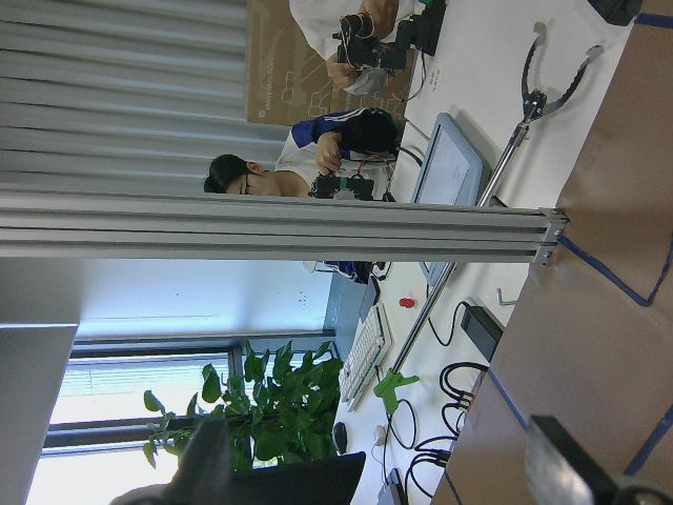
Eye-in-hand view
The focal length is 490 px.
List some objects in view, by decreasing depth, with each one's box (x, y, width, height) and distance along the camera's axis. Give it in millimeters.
- black computer mouse: [332, 422, 15, 32]; 1663 mm
- white keyboard: [339, 303, 53, 108]; 1317 mm
- tablet: [412, 113, 76, 172]; 922 mm
- black power adapter: [461, 303, 43, 59]; 813 mm
- reacher grabber tool: [391, 22, 212, 350]; 714 mm
- cardboard box: [448, 0, 225, 505]; 561 mm

